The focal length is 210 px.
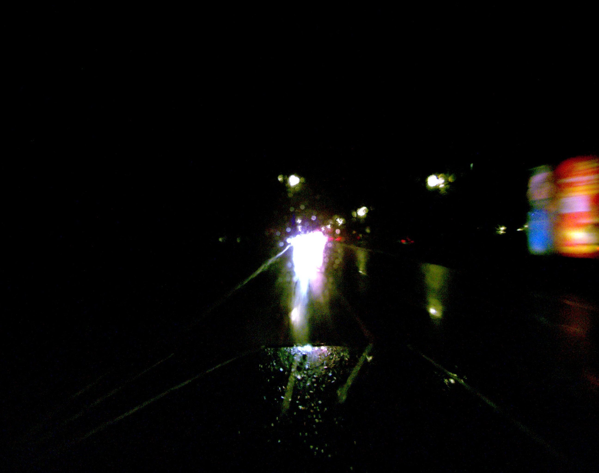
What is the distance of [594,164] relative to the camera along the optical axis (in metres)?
6.85

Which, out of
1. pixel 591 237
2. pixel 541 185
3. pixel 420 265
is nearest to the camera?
pixel 591 237

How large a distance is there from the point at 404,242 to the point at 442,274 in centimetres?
3203

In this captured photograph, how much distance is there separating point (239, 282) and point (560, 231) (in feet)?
36.6

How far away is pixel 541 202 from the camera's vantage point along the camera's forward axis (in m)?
7.70

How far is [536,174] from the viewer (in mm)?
7804

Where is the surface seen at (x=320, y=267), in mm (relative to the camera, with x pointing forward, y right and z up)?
(11621, 1085, -1596)

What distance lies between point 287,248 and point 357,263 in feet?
54.1

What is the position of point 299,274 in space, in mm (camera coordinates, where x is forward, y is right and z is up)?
(9791, -64, -1639)

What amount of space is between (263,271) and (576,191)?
12123mm

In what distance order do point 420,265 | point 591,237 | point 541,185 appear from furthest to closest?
point 420,265, point 541,185, point 591,237

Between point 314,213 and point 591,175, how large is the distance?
36.6 m

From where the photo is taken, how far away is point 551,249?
7.41 m

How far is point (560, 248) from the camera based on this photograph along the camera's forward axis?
7246 millimetres

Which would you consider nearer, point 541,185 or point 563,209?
point 563,209

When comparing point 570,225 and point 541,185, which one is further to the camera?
point 541,185

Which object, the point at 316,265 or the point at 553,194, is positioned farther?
the point at 316,265

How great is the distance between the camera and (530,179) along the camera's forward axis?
8.02 meters

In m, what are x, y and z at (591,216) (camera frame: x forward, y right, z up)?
(6.91, 9.55, 0.73)

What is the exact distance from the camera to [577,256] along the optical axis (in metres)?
6.99

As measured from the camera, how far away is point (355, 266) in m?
11.7

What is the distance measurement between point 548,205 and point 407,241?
31.3 metres

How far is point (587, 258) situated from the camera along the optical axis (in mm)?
6915
